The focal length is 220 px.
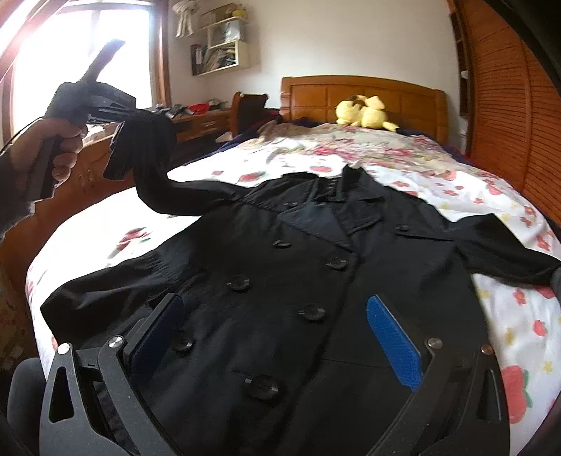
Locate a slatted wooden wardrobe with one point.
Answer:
(509, 115)

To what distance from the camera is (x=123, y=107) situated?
0.188m

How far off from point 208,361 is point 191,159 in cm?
151.9

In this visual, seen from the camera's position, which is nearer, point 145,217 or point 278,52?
point 145,217

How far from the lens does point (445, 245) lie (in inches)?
9.81

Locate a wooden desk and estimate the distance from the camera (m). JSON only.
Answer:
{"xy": [195, 122], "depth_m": 1.382}

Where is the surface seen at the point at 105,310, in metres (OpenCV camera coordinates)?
(-0.187, 0.088, 0.163)

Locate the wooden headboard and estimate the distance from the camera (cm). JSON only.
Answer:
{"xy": [368, 93], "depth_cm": 136.2}

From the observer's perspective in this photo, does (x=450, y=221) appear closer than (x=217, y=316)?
No

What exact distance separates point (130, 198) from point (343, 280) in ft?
1.867

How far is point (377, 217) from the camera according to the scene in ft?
1.171

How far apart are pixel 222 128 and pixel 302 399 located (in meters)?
1.865

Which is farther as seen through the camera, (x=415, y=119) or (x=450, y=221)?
(x=415, y=119)

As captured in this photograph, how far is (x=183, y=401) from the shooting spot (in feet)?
0.354

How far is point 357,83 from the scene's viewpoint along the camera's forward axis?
4.469 feet

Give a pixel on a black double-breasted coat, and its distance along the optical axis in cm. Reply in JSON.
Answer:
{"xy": [297, 274], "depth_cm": 25.0}

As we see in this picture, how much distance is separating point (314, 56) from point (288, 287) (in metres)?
1.964

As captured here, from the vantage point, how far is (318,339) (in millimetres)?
167

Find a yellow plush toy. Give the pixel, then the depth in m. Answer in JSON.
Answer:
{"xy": [365, 113], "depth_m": 1.295}

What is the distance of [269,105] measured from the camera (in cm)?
178.4

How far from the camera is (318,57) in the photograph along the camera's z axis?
4.634 ft

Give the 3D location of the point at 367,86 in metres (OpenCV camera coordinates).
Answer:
(0.696, -1.117, 1.342)

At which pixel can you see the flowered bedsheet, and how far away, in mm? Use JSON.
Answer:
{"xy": [403, 182], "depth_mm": 554}
